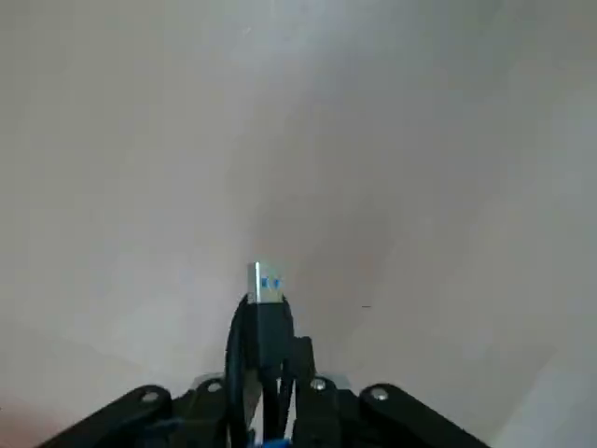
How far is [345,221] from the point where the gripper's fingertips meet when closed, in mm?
227

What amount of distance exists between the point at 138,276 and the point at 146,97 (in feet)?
0.613

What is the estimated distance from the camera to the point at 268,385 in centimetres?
11.6

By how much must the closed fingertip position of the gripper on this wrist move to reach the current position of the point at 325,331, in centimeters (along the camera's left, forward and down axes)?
(-3.7, 24.7, 6.4)

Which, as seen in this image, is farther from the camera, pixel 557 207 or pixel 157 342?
pixel 157 342

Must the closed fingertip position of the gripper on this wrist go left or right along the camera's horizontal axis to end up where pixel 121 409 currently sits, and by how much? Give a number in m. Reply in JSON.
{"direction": "left", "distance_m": 0.041}

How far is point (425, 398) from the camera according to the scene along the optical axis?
423mm

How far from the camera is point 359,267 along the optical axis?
1.249 feet

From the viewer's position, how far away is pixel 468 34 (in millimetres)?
317

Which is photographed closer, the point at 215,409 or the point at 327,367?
the point at 215,409

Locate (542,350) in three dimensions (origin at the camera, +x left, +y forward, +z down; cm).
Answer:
(-27.2, 40.2, 14.0)

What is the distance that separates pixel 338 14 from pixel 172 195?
0.231 meters

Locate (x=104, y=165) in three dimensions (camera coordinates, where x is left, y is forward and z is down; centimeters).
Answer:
(19.4, 35.8, -6.0)

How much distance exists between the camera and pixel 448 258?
37.5 cm

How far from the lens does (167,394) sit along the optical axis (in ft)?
0.352

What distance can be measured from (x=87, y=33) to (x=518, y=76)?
393 mm

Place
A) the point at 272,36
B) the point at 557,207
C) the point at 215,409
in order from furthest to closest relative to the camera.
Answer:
1. the point at 557,207
2. the point at 272,36
3. the point at 215,409

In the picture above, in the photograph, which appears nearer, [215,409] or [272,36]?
[215,409]

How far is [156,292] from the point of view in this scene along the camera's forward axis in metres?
0.396

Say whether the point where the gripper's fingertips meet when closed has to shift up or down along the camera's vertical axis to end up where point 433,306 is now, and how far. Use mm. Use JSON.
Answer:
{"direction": "down", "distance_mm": 33}

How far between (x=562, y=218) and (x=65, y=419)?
61.8cm

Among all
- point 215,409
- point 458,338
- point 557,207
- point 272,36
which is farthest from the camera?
point 458,338

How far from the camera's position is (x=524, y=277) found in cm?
37.9

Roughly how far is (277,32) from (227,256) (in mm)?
221

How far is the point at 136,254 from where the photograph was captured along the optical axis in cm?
38.4

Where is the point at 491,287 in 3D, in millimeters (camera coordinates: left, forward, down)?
(-204, 383, 65)

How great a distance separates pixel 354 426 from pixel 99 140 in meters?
0.358
